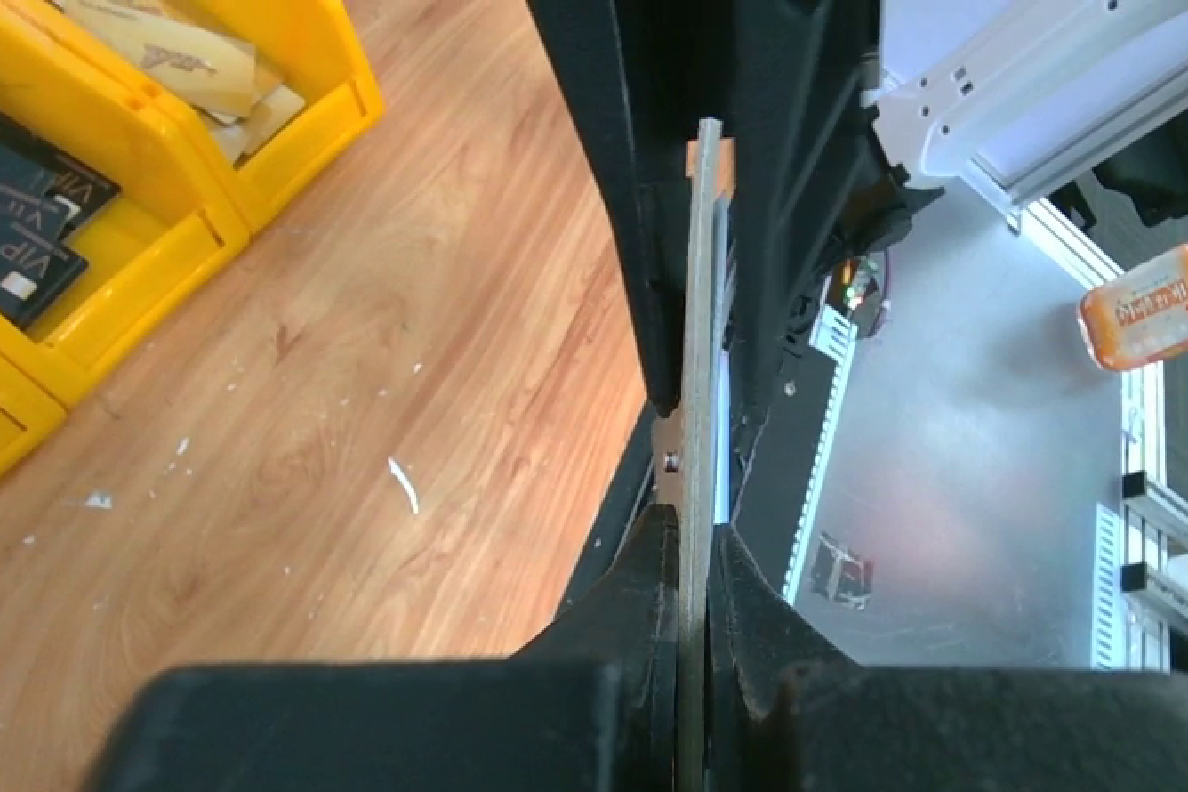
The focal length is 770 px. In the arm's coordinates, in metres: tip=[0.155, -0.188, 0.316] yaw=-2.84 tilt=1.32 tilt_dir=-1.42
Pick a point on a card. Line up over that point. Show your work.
Card: pixel (82, 187)
Where the gripper would land: (404, 669)
Gap right in the picture ≈ -0.192 m
Gap up in the picture ≈ 0.213 m
Picture right, in the arm's axes = (cos(yaw), sin(yaw)) = (cos(-2.84), sin(-2.84)) = (-0.955, -0.297)
Picture up, in the arm's axes = (-sin(yaw), cos(yaw)) = (0.297, -0.955)
Move = gap right × picture right + gap up × picture up = -0.192 × (-0.955, -0.297) + 0.213 × (0.297, -0.955) = (0.247, -0.146) m
New position = tip + move = (0.155, -0.188) + (0.247, -0.146) = (0.402, -0.334) m
Length of the move = √(0.247² + (-0.146)²) = 0.287 m
Lined up before moving (within 0.02 m)? 0.287 ≥ 0.02, so no
